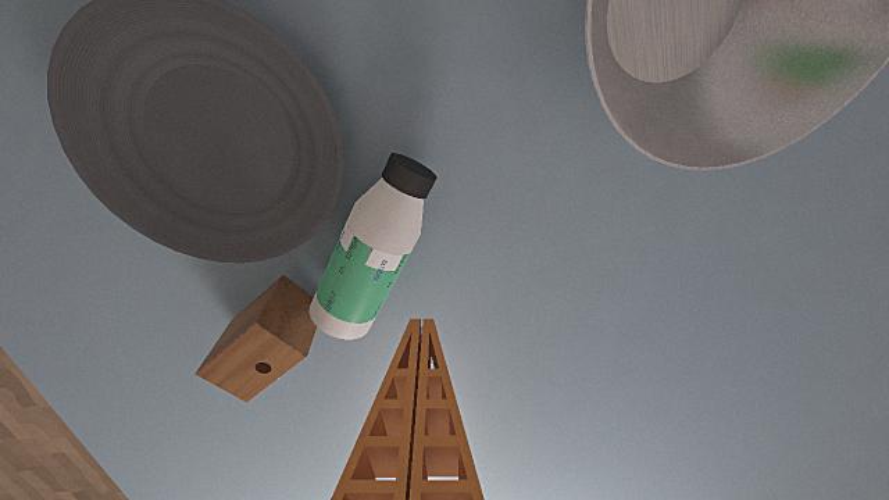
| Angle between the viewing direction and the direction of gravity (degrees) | 29 |
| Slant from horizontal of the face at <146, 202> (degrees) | 29 |
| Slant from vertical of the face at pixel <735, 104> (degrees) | 33 |
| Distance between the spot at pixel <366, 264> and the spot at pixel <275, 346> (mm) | 79 |
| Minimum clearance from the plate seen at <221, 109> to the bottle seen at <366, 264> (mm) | 10 |
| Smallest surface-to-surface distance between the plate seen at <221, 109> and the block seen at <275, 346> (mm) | 23 |
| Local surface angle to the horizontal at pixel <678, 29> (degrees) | 0 |
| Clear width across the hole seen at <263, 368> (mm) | 10 |
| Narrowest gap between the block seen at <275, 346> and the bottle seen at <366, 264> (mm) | 9 |
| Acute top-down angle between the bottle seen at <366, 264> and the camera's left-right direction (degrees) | 62 |
